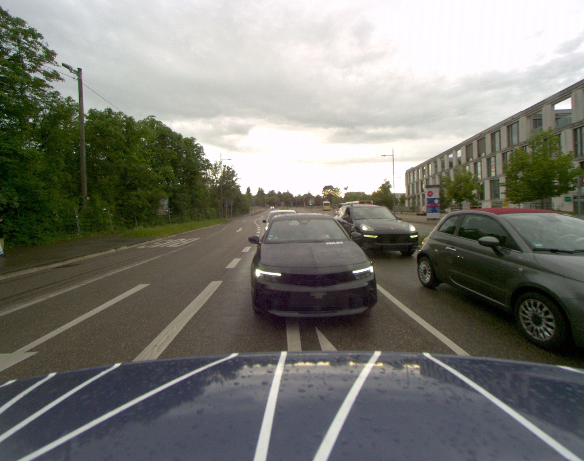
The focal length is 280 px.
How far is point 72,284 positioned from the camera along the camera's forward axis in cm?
712

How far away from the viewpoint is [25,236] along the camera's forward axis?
44.6 ft

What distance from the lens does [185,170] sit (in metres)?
39.2

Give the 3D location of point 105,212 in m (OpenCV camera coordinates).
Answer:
(-14.49, -1.43, 20.97)

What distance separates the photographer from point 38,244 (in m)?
13.9

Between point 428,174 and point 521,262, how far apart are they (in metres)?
82.9

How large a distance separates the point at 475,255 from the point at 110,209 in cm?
2328

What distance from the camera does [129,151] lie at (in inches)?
993

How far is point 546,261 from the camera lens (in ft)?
10.5

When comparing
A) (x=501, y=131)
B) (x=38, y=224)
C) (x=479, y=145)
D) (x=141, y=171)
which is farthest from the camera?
(x=479, y=145)

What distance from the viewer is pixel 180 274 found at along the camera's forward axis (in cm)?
776

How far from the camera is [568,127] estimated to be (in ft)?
107

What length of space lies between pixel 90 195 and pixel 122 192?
12.4ft

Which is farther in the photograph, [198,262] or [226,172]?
[226,172]

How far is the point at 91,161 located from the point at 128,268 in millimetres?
16200

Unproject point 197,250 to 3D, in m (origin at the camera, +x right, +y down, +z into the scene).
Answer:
(-4.33, 0.88, 12.57)

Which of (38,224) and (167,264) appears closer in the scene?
(167,264)

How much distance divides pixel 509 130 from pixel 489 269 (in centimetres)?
5284

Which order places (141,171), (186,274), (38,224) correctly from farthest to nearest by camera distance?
(141,171) → (38,224) → (186,274)

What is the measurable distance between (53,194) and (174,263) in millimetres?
11780

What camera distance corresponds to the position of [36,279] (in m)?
7.93

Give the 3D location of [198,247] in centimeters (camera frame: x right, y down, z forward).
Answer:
(-466, 81, 1366)
